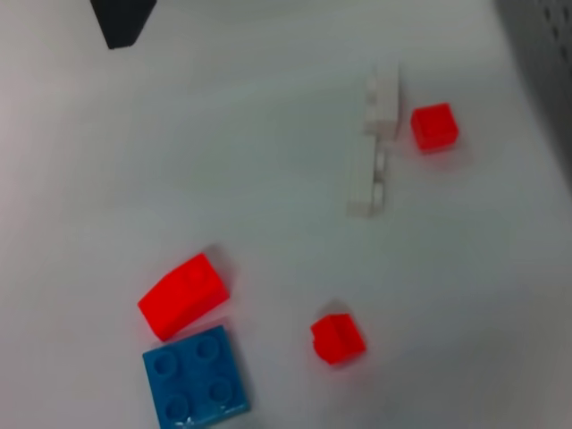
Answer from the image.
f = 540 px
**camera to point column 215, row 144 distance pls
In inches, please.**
~9.6 in

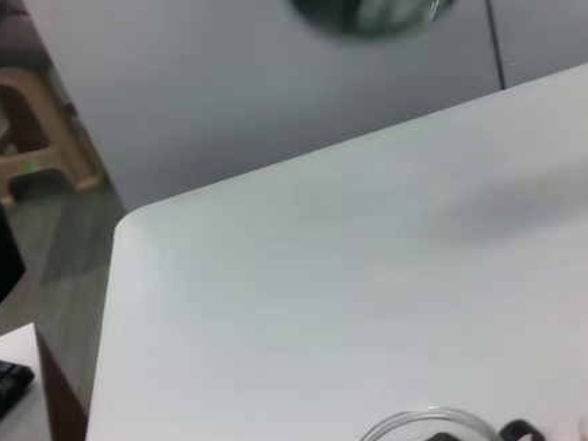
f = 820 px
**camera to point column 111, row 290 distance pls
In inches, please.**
~25.6 in

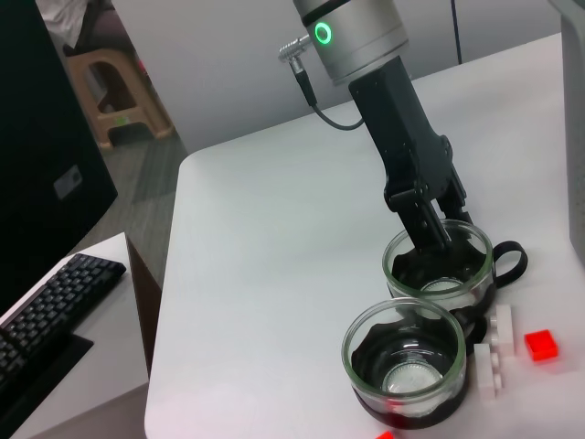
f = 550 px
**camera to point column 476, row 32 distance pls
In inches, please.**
~26.6 in

